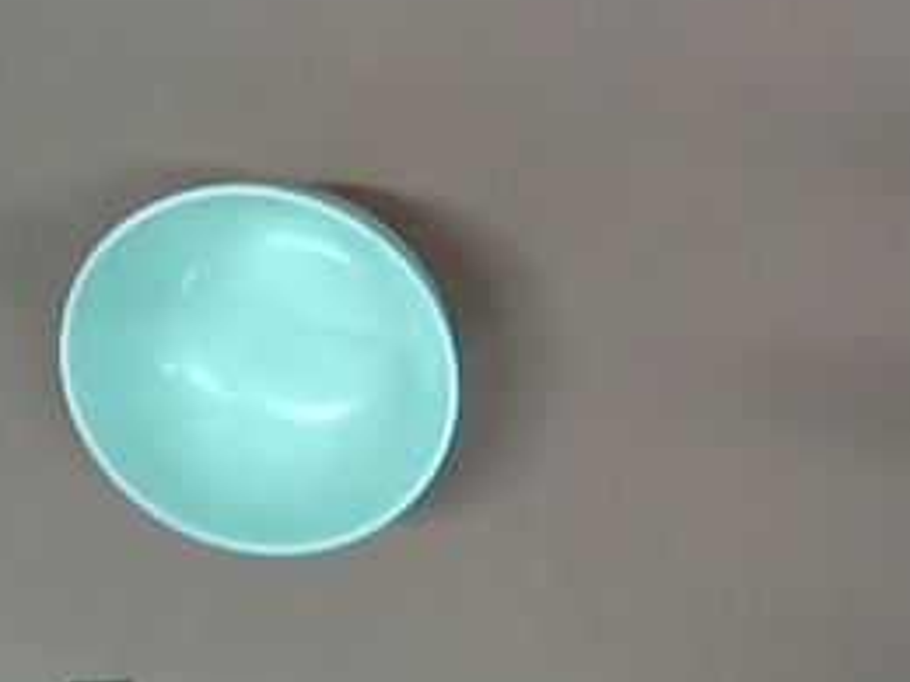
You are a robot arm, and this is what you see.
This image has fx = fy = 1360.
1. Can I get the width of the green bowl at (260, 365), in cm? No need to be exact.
13 centimeters wide.
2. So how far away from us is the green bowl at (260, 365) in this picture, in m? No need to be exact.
The camera is 0.50 meters from the green bowl at (260, 365).
